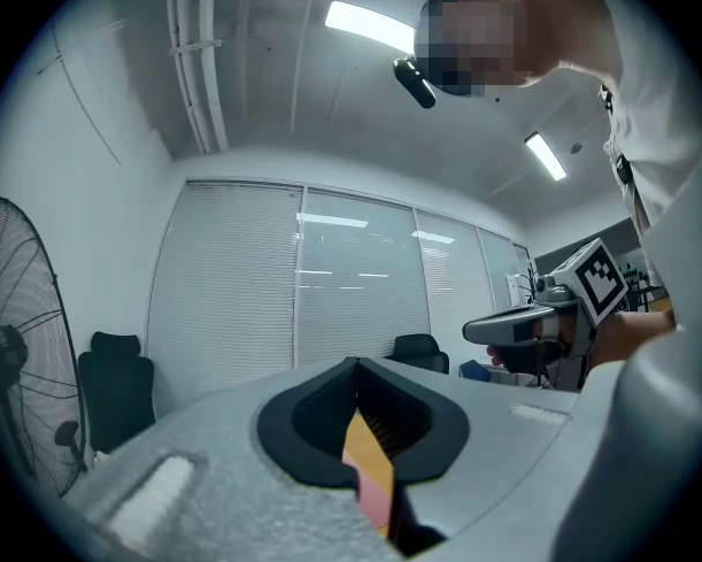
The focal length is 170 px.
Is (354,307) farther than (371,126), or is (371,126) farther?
(371,126)

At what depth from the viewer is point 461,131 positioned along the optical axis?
1.612m

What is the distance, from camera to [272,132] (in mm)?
1363

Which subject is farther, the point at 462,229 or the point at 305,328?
the point at 462,229

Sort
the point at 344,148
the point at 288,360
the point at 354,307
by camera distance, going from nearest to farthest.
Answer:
1. the point at 288,360
2. the point at 354,307
3. the point at 344,148

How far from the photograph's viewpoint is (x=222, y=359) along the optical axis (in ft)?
2.961

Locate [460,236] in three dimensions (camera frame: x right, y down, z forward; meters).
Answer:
(1.273, -0.516, 1.787)

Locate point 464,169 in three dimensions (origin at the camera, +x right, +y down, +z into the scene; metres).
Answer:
(1.850, -1.796, 2.203)

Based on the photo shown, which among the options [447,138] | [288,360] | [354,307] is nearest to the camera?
[288,360]

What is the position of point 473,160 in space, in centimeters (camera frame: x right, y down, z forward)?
(191.2, -185.6, 200.2)

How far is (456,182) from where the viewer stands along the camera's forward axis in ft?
6.651

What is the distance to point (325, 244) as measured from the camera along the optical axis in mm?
1290

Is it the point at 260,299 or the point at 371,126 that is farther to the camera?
the point at 371,126

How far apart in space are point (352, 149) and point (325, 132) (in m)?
0.375

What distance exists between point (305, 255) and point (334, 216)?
1.399 ft

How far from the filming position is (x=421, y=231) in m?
1.607

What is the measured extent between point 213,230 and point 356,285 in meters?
1.161

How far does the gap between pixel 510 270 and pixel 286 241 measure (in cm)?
295.3

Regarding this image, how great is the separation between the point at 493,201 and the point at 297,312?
3404 mm

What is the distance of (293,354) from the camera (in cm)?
104.3

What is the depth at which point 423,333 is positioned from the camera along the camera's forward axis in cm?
125.3

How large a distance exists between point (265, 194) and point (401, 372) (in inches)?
61.15

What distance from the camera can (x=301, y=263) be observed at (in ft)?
3.945
